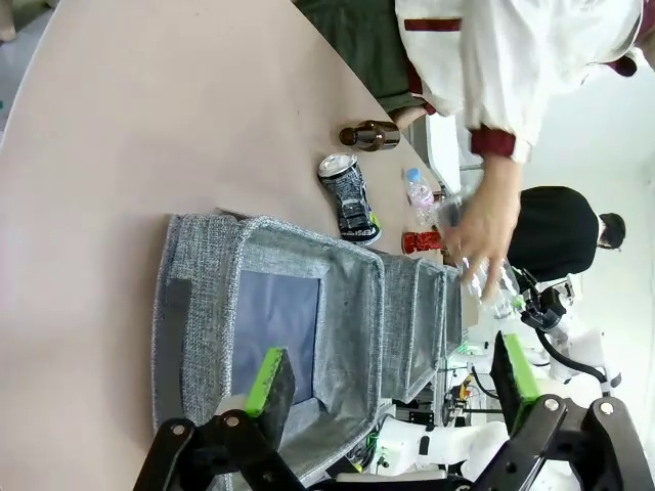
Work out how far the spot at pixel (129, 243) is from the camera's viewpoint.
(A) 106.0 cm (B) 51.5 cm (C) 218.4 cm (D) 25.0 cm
(D)
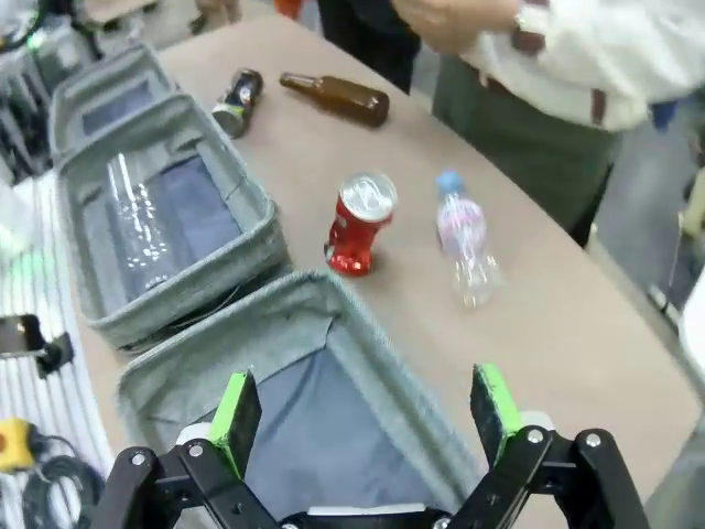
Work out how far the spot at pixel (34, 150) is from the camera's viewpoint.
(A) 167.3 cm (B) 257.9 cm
(A)
